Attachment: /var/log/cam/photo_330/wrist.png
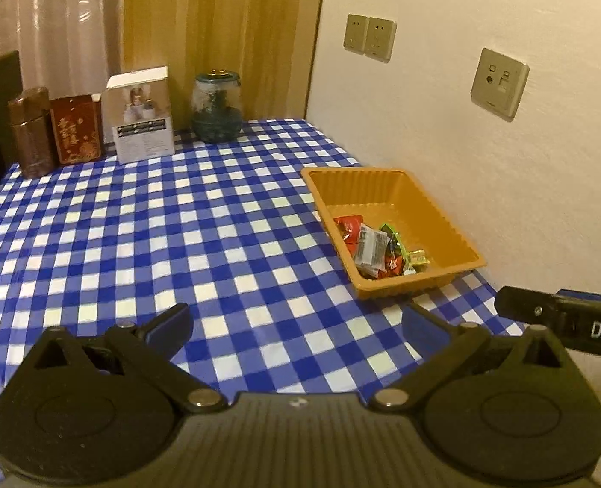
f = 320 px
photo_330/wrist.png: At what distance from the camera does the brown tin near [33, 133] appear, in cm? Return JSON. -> {"result_cm": 47.7}
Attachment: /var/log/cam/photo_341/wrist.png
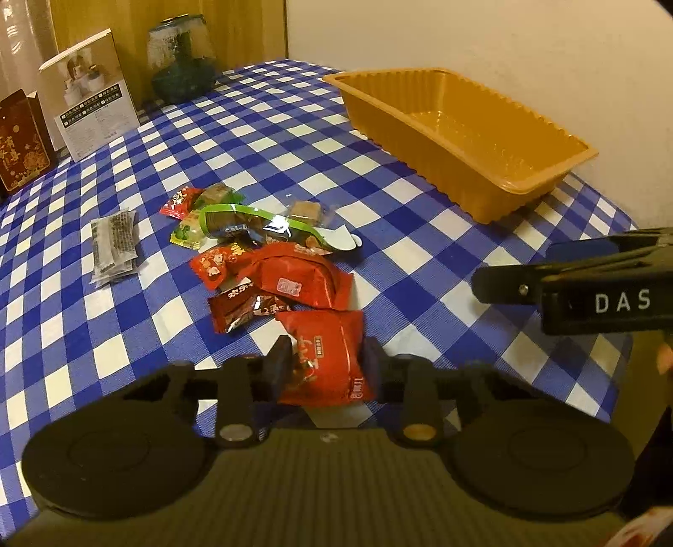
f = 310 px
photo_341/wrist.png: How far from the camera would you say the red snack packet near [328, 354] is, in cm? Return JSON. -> {"result_cm": 14.0}
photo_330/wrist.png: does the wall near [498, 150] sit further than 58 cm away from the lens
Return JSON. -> {"result": false}
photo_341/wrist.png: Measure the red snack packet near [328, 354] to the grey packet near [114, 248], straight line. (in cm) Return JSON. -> {"result_cm": 19.8}
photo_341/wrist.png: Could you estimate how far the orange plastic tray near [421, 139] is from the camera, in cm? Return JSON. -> {"result_cm": 24.4}
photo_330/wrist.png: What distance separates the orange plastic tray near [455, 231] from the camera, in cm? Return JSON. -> {"result_cm": 45.3}
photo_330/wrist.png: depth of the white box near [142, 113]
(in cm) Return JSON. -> {"result_cm": 56.7}
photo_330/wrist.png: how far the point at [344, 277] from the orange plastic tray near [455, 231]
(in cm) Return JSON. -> {"result_cm": 19.0}
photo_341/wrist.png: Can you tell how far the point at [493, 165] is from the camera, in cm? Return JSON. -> {"result_cm": 31.4}
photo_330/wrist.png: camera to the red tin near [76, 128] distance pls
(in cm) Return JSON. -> {"result_cm": 53.9}
